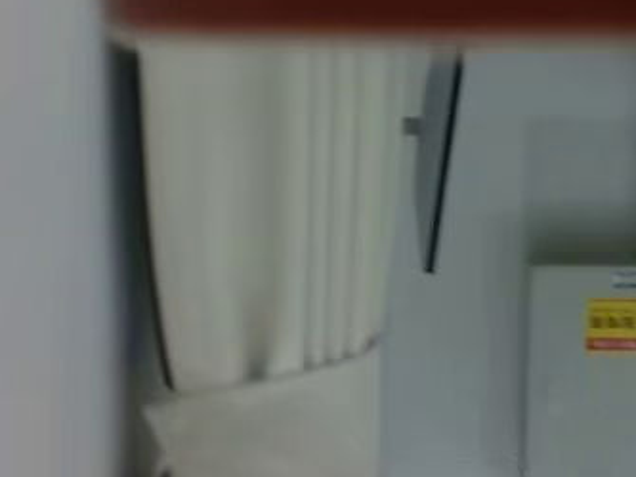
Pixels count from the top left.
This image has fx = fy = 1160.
Prompt: Depth to pixel (472, 212), please. No need to be exact.
Response: The camera is 2.9 m from pixel (472, 212).

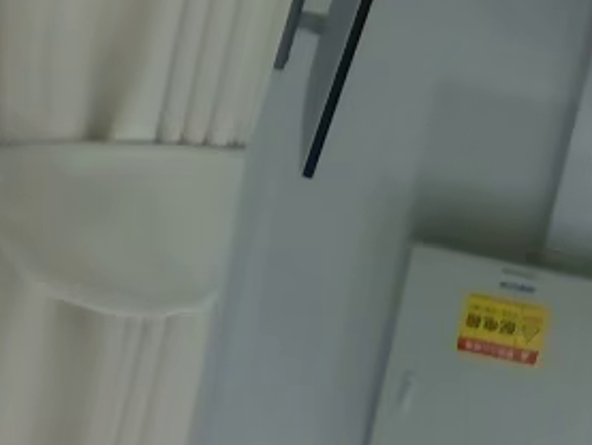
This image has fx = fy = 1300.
Prompt: Depth to the cabinet located at (484, 396), please. No need to be exact.
Response: The camera is 2.9 m from the cabinet located at (484, 396).

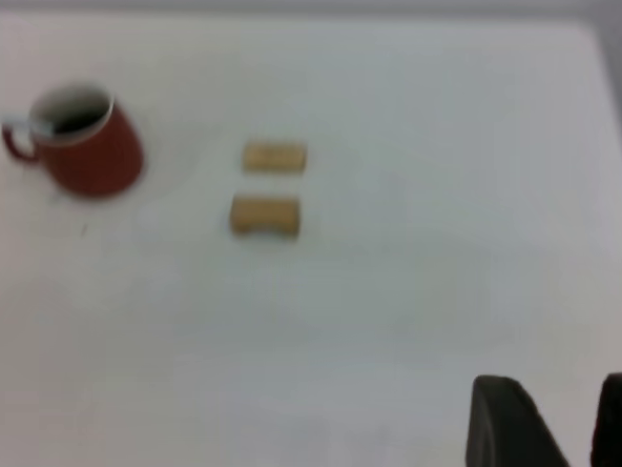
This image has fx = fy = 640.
Prompt: Depth to the red cup located at (86, 161), please. No need to be exact.
Response: The camera is 0.6 m from the red cup located at (86, 161).

